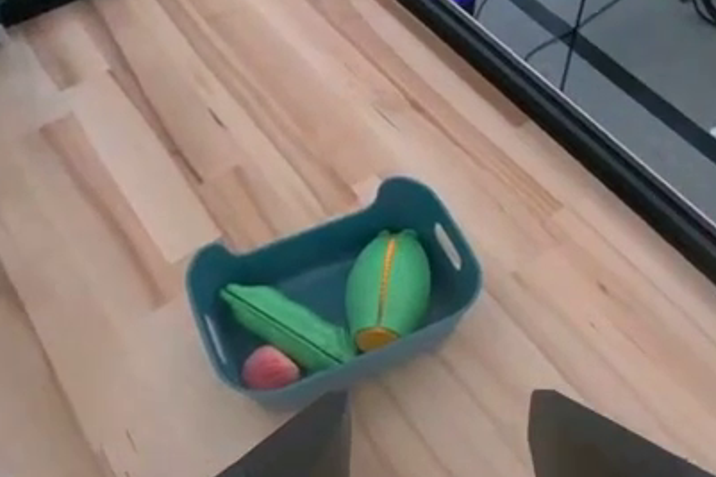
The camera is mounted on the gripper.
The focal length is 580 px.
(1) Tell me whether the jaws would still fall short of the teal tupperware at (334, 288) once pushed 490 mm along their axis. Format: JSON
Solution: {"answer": false}
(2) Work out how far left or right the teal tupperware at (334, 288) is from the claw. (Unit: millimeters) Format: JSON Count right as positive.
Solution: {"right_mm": -50}
